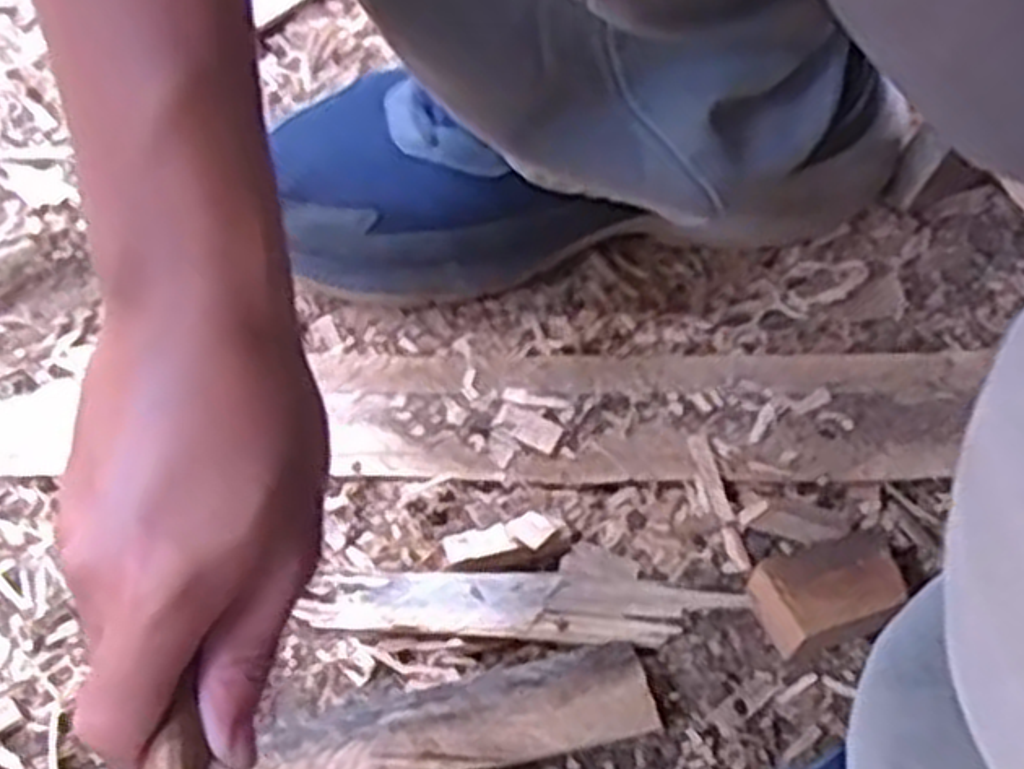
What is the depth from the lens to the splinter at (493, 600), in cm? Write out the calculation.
Edges: (309, 588), (745, 609)
True span across the view ≈ 17.2 cm
Span in the image = √((745 - 309)² + (609 - 588)²) = 437 px
Focal length ≈ 1210 px
Distance = focal length · true span / span in the image = 1210 · 17.2 / 437 = 47.6 cm
